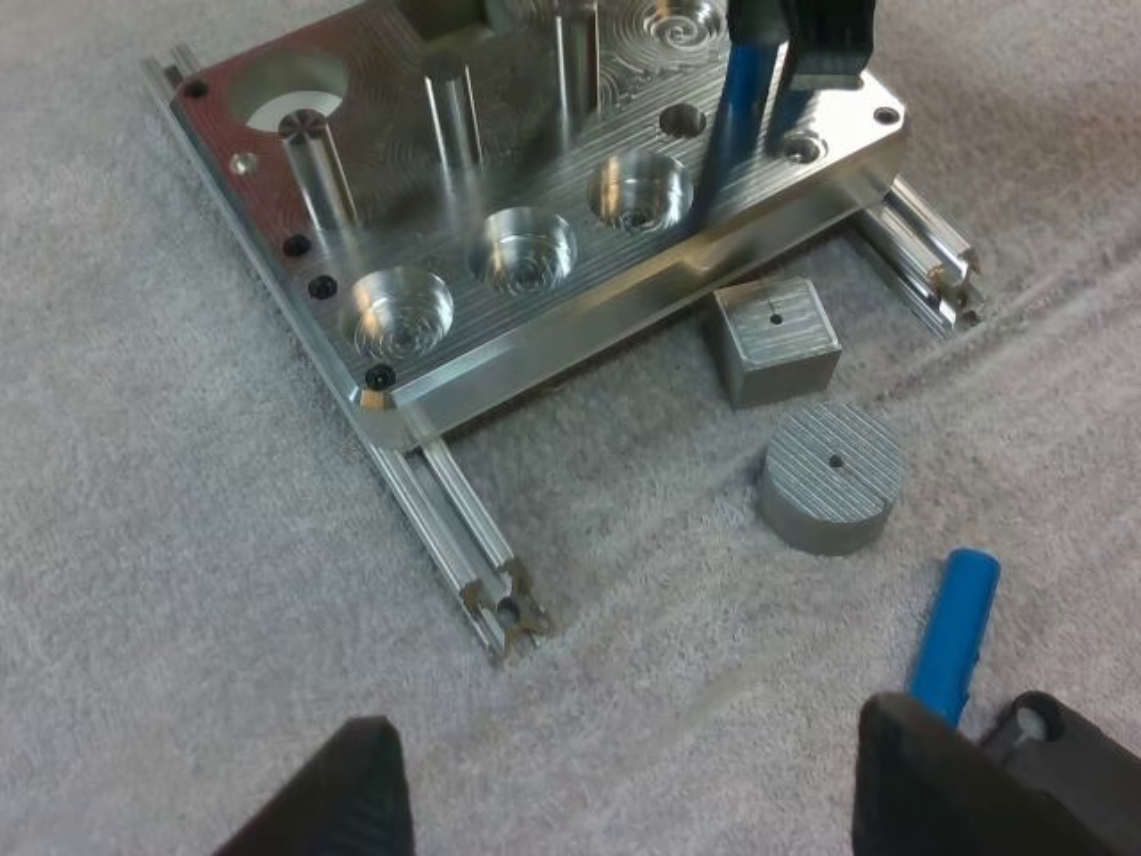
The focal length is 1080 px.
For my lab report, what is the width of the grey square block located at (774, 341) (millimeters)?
I'd put it at 46 millimeters.
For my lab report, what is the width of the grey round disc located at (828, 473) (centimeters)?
Somewhere near 4.8 centimeters.
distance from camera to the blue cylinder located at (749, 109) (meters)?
Estimated at 0.429 meters.
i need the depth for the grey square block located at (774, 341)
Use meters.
Around 0.411 meters.
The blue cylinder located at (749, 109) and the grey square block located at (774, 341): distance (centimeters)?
Around 9.5 centimeters.
